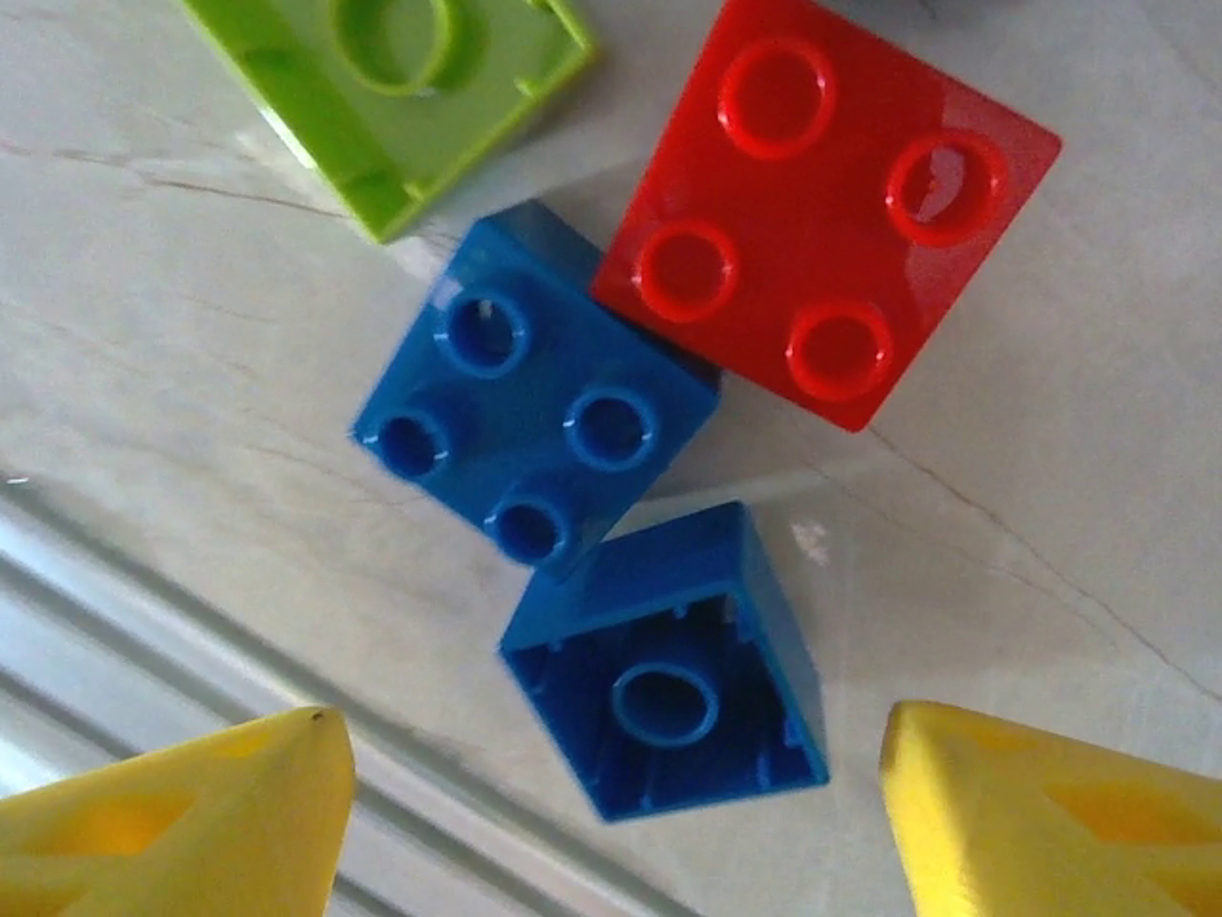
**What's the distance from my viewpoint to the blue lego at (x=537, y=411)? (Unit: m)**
about 0.082 m

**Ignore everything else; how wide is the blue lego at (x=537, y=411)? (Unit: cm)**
about 3.1 cm

